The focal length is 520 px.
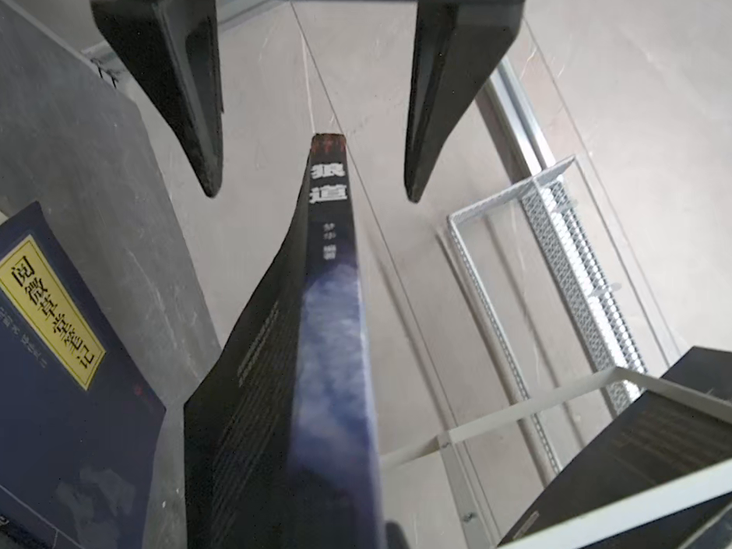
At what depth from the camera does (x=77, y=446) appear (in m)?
0.295

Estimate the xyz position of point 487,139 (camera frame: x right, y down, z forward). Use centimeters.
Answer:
(14.2, -15.2, 62.8)

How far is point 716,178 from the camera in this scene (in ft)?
1.992

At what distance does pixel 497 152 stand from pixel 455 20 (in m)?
0.509

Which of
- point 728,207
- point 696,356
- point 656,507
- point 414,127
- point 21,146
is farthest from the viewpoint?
point 728,207

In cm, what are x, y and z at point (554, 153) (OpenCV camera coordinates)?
(21.8, -13.4, 62.3)

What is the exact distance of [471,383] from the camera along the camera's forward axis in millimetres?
615

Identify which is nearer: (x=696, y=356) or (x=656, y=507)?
(x=656, y=507)

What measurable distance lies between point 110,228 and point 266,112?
10.51 inches

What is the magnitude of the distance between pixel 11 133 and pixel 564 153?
554 mm

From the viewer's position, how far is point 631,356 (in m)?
0.577

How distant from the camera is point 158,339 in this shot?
46.0cm

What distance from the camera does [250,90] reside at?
0.645 meters

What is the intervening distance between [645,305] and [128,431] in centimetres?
54.2

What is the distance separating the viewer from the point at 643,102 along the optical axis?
0.618 metres

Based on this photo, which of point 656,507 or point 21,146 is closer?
point 656,507

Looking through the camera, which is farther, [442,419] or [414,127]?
[442,419]

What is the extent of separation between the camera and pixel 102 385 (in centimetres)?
33.1

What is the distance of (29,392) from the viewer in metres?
0.272

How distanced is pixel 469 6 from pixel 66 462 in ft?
0.953

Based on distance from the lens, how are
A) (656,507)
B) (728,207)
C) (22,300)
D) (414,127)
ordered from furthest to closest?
(728,207), (22,300), (656,507), (414,127)

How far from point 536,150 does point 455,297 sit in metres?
0.181

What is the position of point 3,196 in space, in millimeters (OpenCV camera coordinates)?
(-234, -47, 322)
